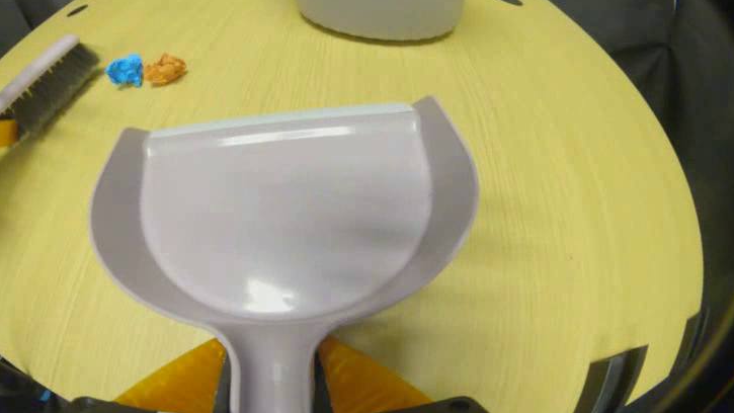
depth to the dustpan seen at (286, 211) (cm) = 16.6
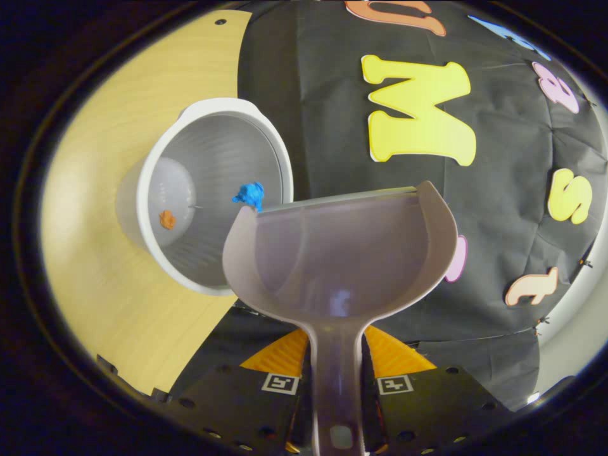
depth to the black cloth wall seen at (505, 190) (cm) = 31.7
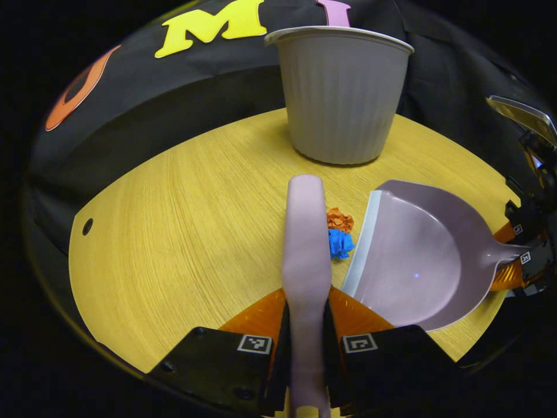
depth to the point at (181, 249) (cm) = 19.7
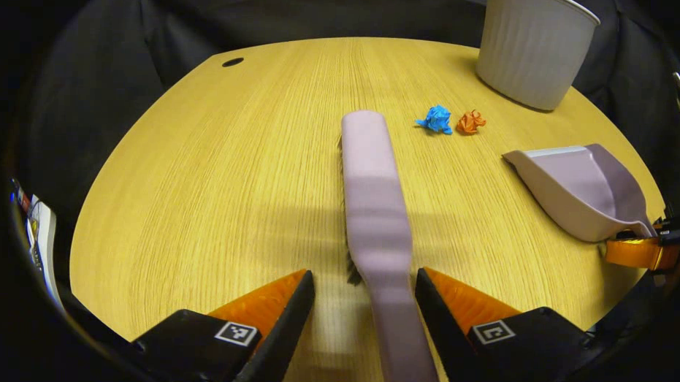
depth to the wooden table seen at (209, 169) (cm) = 21.8
